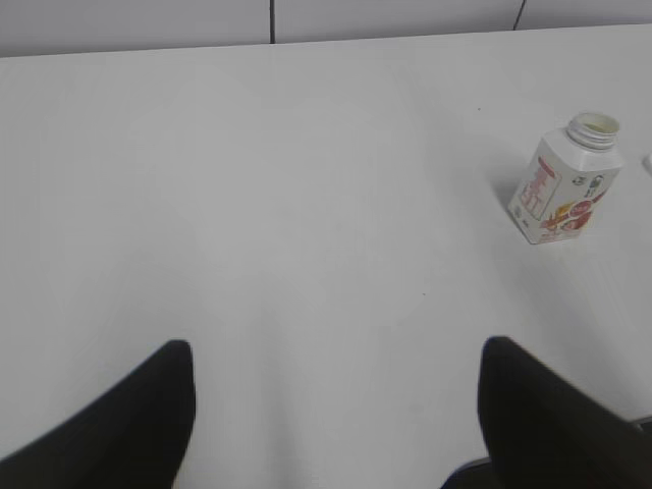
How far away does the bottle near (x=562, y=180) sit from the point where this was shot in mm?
422 mm
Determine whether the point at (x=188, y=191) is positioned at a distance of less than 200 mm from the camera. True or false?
False
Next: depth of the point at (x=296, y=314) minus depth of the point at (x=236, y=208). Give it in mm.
-75 mm
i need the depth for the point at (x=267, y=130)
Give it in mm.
560 mm
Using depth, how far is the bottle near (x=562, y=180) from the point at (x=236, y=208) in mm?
289 mm
